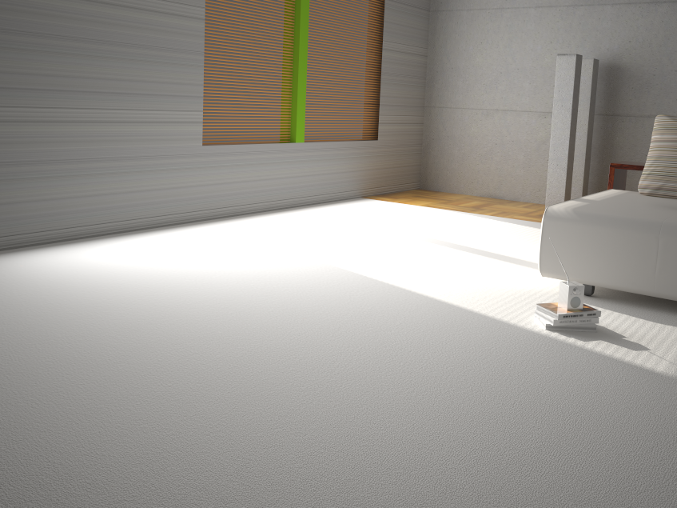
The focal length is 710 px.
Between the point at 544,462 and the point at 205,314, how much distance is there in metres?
1.93

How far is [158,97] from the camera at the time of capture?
5.63 metres

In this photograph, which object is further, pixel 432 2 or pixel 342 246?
pixel 432 2

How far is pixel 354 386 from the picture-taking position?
9.22 feet

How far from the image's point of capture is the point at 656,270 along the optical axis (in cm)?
394

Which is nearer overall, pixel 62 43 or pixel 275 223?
pixel 62 43

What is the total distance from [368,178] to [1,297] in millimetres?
5102

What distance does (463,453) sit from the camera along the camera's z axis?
2323mm

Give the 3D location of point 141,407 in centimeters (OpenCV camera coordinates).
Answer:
(-69, 53, 256)

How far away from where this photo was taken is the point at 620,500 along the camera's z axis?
6.84 ft

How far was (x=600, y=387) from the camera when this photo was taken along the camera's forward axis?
2898 mm

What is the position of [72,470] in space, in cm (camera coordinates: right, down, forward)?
(-77, 62, 214)

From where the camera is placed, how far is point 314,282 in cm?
435

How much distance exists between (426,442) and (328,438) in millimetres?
324

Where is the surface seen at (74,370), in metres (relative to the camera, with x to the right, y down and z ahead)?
(-1.04, 0.45, 2.87)

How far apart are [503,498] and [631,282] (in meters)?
2.36

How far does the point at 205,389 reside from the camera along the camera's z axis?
2.73 m

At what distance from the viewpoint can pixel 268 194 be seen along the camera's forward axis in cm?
690

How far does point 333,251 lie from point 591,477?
126 inches

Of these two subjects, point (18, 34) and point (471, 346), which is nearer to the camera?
point (471, 346)

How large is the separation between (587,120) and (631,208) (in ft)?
11.4

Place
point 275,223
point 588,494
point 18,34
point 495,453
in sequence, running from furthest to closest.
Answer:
point 275,223 > point 18,34 > point 495,453 > point 588,494

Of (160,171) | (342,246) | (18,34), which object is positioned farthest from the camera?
(160,171)
